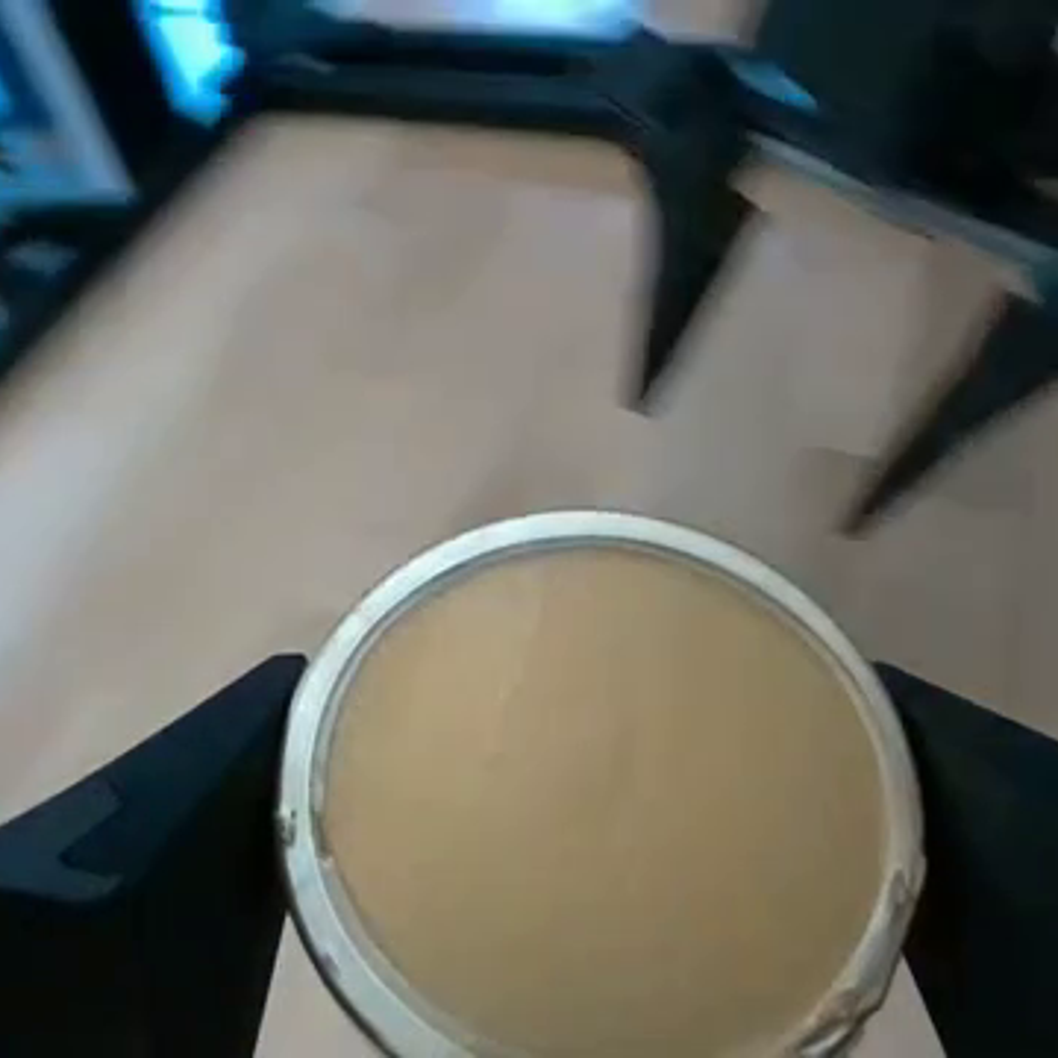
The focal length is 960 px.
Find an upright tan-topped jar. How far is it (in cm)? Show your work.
Location: (598, 783)
Edge pixels: (280, 784), (918, 784)
Apparent size = 918 - 280 = 638 px
True size ≈ 5.8 cm
Distance = focal length × true size / apparent size = 960 × 5.8 / 638 = 8.7 cm
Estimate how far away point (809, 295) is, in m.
0.403
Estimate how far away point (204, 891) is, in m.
0.073
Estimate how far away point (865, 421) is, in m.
0.356
